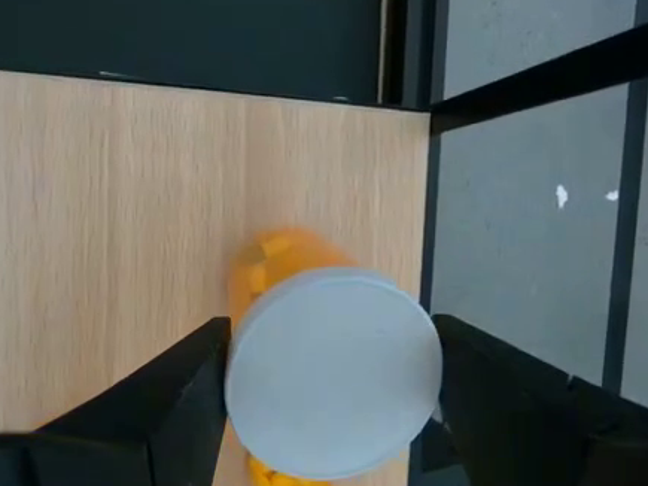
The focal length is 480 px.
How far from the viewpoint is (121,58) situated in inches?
7.21

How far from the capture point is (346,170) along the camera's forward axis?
6.65 inches

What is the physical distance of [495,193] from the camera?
4.153 feet

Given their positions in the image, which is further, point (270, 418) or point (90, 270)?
point (90, 270)

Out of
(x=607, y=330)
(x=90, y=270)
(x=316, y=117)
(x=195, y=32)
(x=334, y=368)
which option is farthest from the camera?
(x=607, y=330)

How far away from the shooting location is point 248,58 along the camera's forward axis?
200mm

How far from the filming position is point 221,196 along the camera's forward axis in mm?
156

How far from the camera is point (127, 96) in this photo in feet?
0.472

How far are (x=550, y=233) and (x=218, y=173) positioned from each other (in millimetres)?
1336

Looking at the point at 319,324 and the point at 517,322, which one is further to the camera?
the point at 517,322

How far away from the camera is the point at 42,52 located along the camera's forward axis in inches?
6.83

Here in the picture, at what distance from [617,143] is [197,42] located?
148.6 centimetres

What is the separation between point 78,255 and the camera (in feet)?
0.466

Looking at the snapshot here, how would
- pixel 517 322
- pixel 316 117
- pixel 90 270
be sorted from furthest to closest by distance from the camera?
pixel 517 322 → pixel 316 117 → pixel 90 270

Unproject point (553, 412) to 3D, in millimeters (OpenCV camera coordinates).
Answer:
(30, 23, 67)

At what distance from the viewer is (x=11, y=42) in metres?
0.170

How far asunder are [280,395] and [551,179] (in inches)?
54.47

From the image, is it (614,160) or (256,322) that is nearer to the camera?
(256,322)

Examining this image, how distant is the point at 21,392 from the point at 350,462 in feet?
0.345

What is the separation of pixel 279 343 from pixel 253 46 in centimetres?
15.0

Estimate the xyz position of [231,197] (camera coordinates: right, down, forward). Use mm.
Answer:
(-31, -15, 157)

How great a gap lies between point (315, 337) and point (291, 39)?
154 mm

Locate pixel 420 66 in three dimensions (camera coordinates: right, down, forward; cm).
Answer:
(4.0, -7.4, 20.6)
